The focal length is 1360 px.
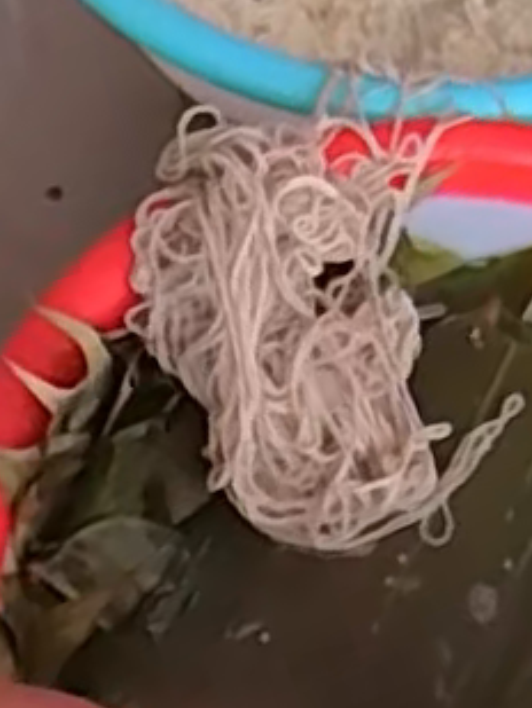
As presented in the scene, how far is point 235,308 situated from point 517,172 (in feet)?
0.424

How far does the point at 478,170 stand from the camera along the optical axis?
0.500 metres

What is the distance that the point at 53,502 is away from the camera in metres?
0.465

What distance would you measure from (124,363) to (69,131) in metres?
0.491

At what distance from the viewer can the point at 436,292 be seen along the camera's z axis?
1.765 feet

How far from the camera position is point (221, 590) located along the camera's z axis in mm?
475

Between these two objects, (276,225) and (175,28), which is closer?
(276,225)

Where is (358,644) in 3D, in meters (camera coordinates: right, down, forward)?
(0.032, 0.101, 0.472)

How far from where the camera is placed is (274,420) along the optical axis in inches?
17.62

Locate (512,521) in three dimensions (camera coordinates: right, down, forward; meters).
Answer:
(0.090, 0.061, 0.495)

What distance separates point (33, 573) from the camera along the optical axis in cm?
45.2

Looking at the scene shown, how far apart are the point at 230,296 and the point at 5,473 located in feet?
0.294

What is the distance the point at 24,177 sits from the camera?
905 millimetres

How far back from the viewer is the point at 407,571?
0.484 meters

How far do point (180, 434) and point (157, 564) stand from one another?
5.0cm

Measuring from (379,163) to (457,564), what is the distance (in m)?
0.146

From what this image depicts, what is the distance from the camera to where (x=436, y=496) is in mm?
496

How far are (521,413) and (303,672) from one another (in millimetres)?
127

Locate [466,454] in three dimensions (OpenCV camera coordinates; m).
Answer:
(0.074, 0.037, 0.502)
